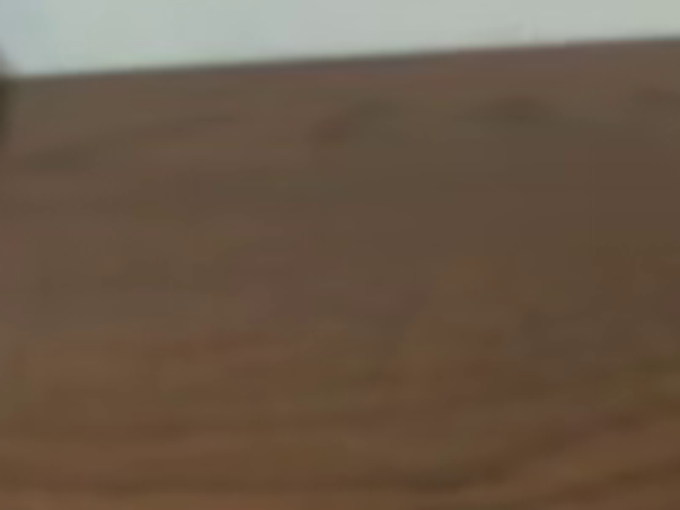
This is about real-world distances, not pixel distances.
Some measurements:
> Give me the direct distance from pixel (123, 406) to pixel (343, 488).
Measured point to point, pixel (123, 406) and pixel (343, 488) are 86 millimetres apart.
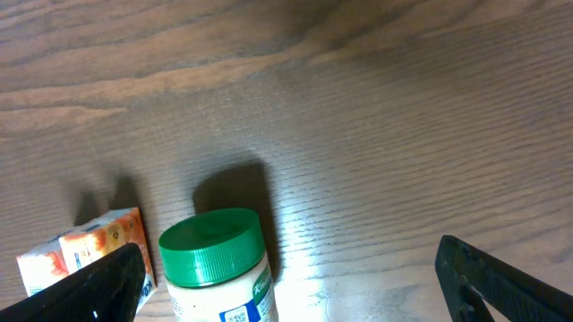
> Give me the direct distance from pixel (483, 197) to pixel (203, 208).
Measured point to point, pixel (483, 197) and pixel (203, 208) are 207 millimetres apart.
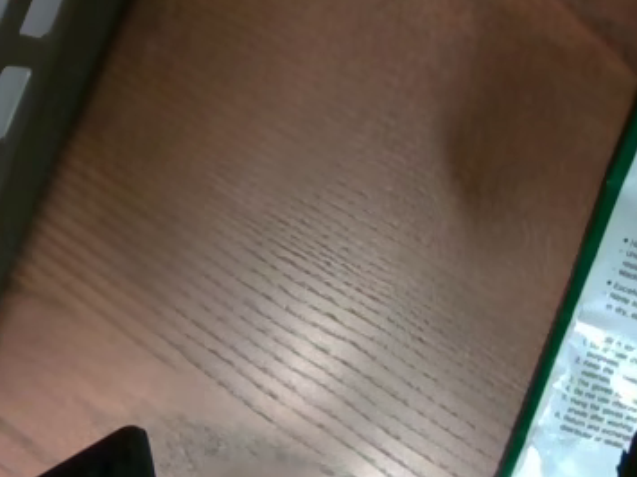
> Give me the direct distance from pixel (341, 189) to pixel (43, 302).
Measured point to point, pixel (341, 189) and pixel (43, 302) are 138 millimetres apart.
